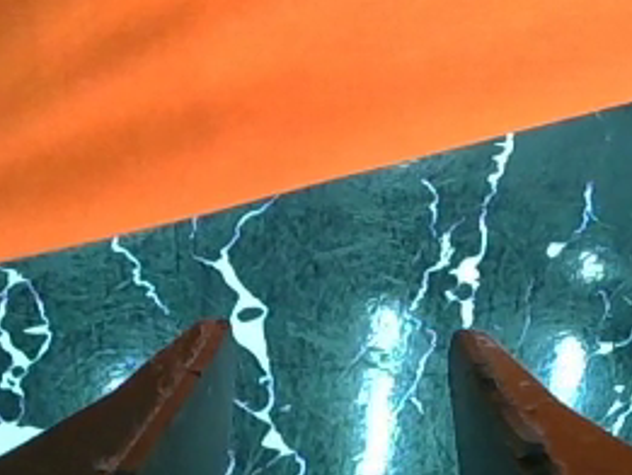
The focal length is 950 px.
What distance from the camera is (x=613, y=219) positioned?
28.5 cm

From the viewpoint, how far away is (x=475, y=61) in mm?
224

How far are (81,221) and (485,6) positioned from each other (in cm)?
10.3

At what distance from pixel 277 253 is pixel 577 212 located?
0.096 m

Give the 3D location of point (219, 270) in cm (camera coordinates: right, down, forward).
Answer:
(-2.3, 0.8, 23.1)

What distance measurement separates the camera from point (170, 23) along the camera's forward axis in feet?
0.609

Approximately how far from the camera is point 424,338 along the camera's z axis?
0.906ft

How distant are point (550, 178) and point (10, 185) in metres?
0.147

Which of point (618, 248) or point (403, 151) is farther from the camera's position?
point (618, 248)

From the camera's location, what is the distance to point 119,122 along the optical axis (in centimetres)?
19.1

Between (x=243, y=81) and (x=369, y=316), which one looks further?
(x=369, y=316)

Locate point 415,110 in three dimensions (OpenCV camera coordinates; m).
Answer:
(0.024, -0.030, 0.224)

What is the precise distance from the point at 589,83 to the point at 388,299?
0.259 ft

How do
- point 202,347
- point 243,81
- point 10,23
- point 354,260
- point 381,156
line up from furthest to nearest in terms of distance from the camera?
point 354,260
point 381,156
point 243,81
point 10,23
point 202,347

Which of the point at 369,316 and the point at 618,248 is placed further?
the point at 618,248

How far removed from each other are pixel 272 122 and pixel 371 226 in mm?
49

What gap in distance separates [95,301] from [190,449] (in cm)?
12.4

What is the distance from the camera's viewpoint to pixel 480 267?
0.887 feet

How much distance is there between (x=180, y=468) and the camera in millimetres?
97

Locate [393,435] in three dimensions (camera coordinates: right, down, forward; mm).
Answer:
(24, 61, 293)

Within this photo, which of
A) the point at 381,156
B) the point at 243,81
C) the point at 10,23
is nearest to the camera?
the point at 10,23

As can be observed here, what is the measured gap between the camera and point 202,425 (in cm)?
11.1

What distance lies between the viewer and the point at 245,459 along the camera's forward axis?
270 mm
